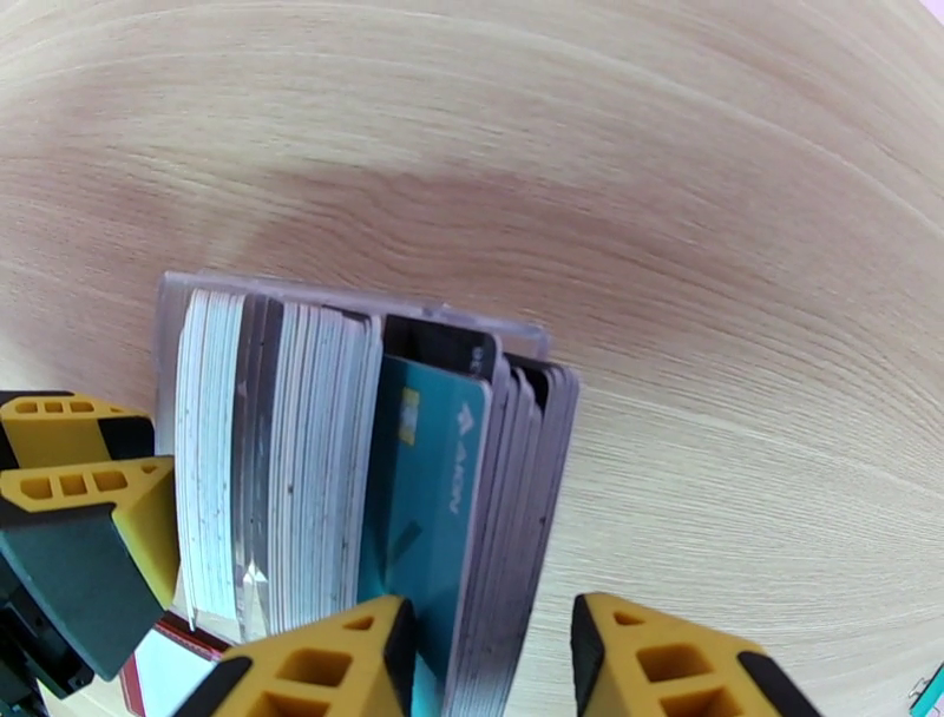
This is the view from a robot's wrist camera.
| fingertips to the teal credit card at (431, 421) | 0.04 m. |
